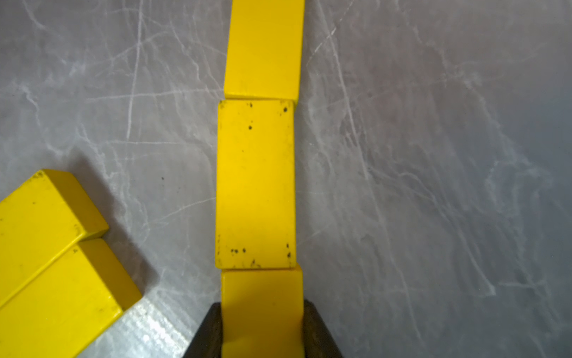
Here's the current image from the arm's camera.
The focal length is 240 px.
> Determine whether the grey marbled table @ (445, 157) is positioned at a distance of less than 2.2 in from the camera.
no
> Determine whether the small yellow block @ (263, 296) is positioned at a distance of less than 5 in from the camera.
yes
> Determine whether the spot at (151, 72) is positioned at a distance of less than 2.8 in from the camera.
no
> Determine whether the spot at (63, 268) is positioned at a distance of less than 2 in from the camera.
no
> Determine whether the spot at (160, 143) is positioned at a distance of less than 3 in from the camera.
no
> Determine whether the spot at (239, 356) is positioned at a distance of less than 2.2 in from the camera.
no
